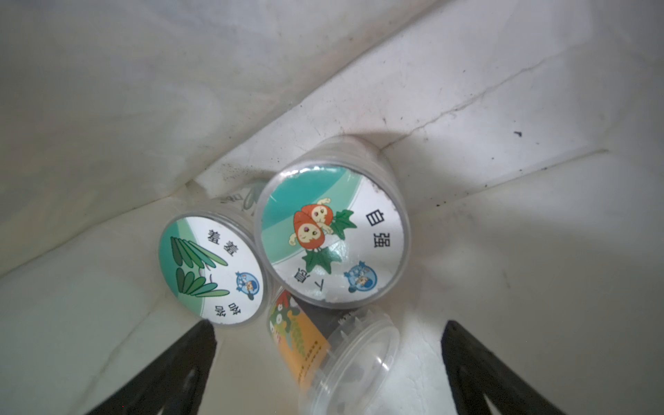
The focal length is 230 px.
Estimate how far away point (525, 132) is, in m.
0.15
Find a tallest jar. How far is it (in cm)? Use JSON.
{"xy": [333, 228], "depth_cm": 12.5}
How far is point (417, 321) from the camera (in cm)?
17.8
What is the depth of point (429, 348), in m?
0.17
